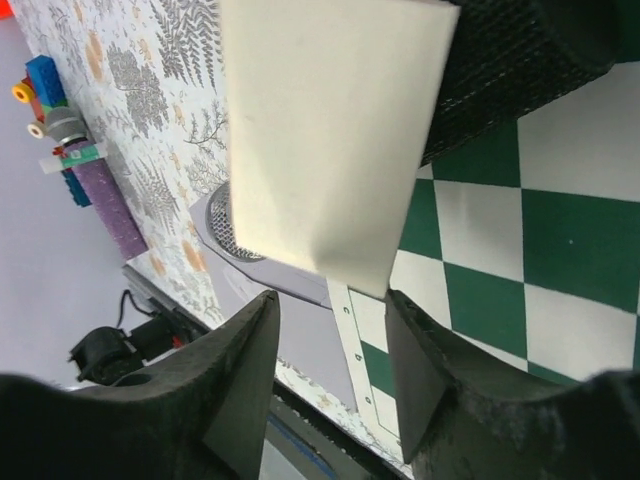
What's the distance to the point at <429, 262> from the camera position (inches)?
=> Roughly 8 in.
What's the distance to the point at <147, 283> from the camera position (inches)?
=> Roughly 32 in.
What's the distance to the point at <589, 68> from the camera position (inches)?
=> Roughly 4 in.
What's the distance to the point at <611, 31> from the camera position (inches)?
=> Roughly 4 in.
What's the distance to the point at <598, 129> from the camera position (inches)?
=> Roughly 5 in.
